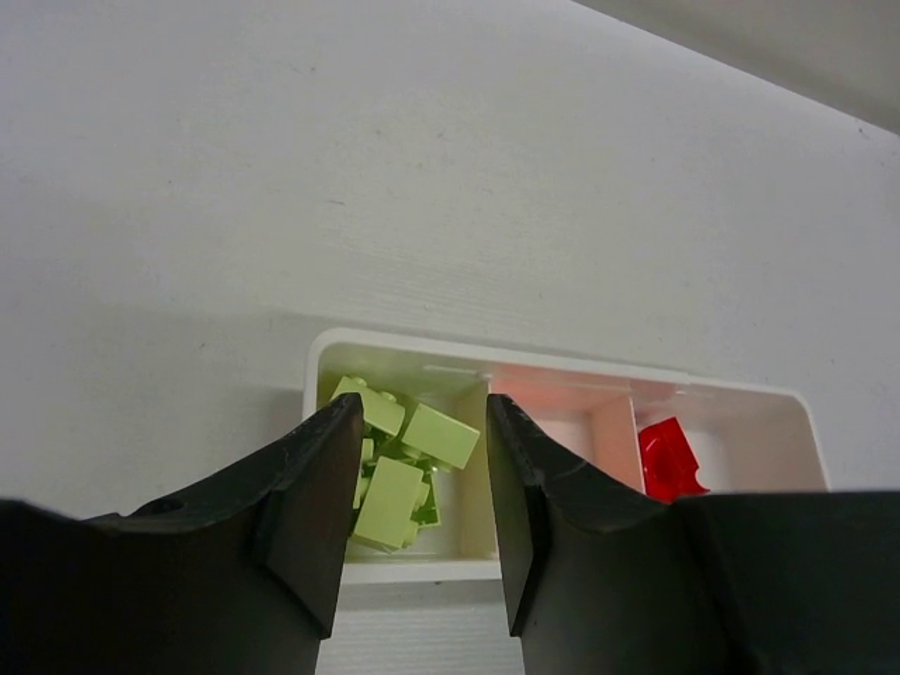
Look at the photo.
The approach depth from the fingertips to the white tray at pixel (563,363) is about 8 cm.
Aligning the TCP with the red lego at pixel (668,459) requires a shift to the right.
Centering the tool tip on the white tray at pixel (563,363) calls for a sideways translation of 6 cm right.
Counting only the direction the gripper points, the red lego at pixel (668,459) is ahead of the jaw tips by 7 cm.
